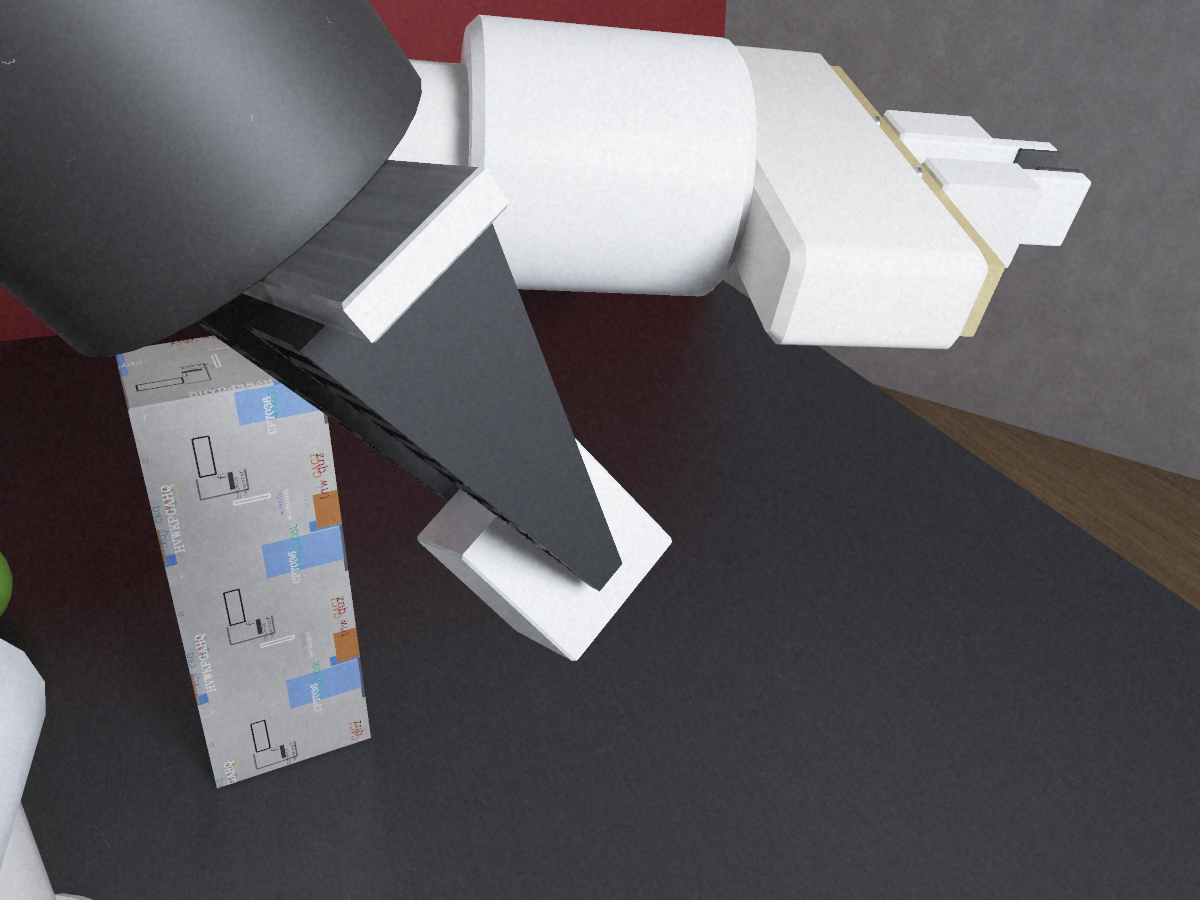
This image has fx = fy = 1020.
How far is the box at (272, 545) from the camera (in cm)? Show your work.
True size ≈ 7.2 cm
Endpoints: (166, 570), (342, 529)
Apparent size = √((342 − 166)² + (570 − 529)²) = 181 px
Depth = focal length × true size ÷ apparent size = 1020 × 7.2 ÷ 181 = 40.6 cm
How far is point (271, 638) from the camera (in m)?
0.451
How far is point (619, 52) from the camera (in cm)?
26.0
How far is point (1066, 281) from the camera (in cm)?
231.8
